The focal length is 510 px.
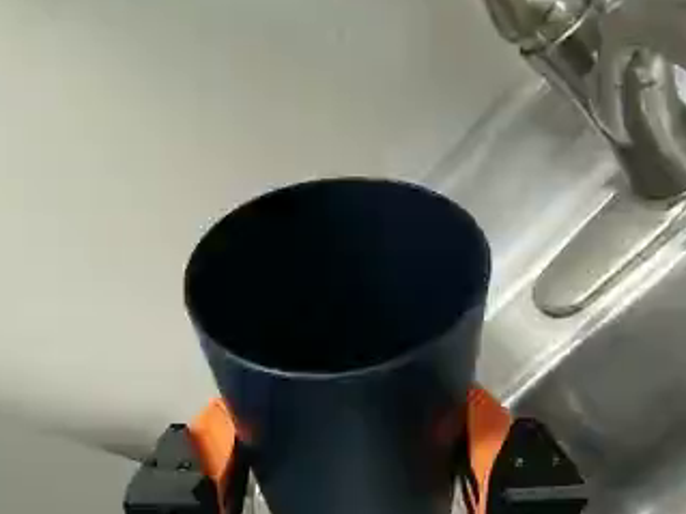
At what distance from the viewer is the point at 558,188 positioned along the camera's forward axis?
436 mm

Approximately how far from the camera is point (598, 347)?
360 millimetres

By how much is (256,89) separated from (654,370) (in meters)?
0.362

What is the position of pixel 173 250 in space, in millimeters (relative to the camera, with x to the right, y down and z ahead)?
(-145, -4, 442)

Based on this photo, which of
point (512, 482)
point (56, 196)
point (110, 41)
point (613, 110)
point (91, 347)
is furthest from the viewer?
point (91, 347)

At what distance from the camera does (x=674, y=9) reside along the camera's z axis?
0.530 ft

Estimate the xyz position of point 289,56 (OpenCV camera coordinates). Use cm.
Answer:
(-3.9, -14.1, 38.3)

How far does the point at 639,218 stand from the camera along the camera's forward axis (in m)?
0.360

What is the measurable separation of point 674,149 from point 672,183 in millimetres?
28

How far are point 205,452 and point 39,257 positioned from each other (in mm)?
359

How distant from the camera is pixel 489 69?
1.352 feet

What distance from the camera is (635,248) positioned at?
1.160 feet

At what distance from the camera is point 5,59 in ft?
1.157

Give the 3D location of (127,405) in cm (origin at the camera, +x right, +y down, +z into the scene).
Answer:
(-22.2, 15.4, 51.8)

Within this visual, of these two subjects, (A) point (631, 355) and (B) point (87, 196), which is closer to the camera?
(A) point (631, 355)

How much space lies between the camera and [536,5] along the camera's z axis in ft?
0.909

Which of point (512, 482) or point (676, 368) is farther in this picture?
point (676, 368)

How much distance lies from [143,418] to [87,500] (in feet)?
0.463

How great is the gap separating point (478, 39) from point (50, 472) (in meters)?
0.470

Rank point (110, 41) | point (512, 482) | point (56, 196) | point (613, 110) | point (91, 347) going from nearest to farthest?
point (512, 482) < point (613, 110) < point (110, 41) < point (56, 196) < point (91, 347)

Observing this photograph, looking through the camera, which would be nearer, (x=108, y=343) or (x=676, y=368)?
(x=676, y=368)

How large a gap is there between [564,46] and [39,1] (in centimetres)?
31.9

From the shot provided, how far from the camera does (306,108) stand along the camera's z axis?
1.323 ft
